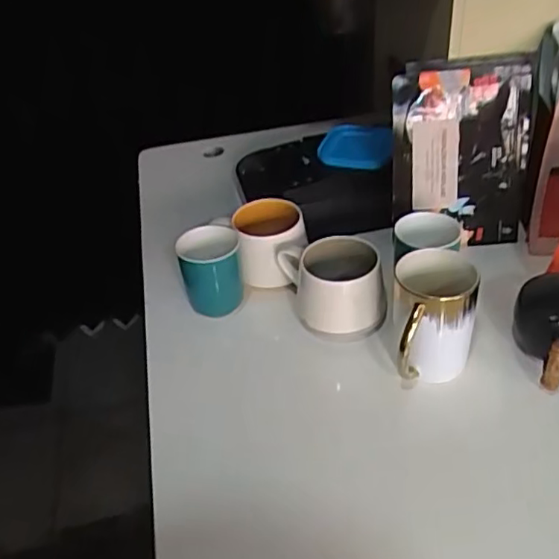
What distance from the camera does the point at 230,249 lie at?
603 mm

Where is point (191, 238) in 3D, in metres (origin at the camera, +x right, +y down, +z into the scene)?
(-0.091, -0.042, 0.619)

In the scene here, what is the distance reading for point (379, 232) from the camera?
0.745m

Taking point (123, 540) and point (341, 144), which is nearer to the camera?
point (341, 144)

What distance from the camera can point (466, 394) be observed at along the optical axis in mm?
552

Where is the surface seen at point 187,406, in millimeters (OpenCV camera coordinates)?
(-85, 117, 549)

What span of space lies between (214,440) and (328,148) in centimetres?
42.3

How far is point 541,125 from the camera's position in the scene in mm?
638

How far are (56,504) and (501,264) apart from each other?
142.4cm

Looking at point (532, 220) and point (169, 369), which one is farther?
point (532, 220)

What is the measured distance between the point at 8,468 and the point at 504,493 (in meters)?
1.508

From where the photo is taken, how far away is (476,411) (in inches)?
21.60

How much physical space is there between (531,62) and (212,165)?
0.491m

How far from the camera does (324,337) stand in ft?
1.961

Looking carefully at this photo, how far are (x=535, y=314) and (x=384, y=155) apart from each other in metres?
0.272

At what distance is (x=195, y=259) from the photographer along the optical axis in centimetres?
57.7

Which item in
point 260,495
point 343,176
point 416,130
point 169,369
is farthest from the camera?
point 343,176

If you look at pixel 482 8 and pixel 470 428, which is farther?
pixel 482 8

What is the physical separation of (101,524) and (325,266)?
1.111 metres

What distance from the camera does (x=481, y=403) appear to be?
0.551 m

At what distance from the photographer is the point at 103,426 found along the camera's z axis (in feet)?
5.581

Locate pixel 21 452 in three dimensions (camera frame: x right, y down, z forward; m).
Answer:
(-0.719, 0.482, 1.663)

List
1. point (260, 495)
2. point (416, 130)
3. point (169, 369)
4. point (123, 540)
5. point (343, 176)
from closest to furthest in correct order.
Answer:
point (260, 495) < point (169, 369) < point (416, 130) < point (343, 176) < point (123, 540)
